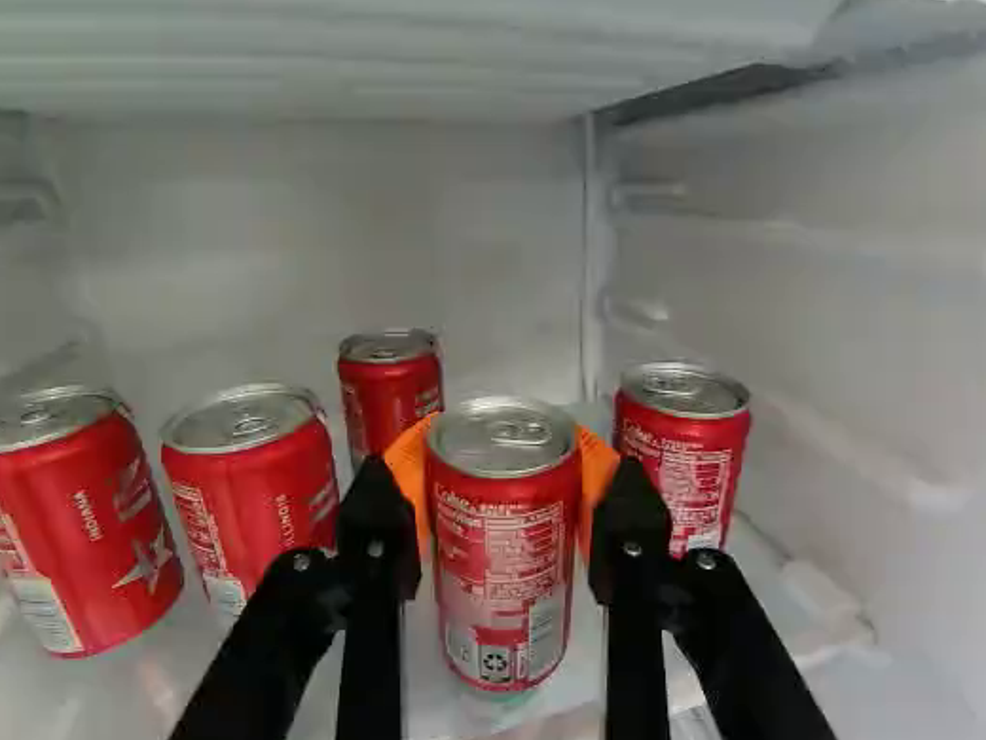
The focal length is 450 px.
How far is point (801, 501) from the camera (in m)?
0.229
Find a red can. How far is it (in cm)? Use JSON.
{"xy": [50, 469], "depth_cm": 15.9}
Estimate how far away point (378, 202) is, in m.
0.330
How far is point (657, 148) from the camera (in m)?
0.305
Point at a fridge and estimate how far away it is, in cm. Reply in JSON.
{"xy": [763, 133], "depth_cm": 22.5}
